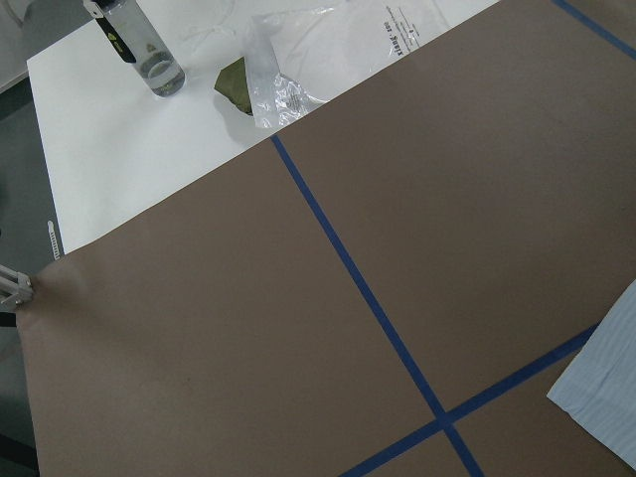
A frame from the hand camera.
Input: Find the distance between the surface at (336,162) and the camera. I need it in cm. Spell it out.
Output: fifty-seven centimetres
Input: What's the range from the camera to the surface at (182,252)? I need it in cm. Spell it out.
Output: fifty-seven centimetres
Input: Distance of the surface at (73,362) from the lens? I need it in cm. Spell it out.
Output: fifty-four centimetres
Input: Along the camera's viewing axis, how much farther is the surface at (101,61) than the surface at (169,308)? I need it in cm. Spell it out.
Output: forty-three centimetres
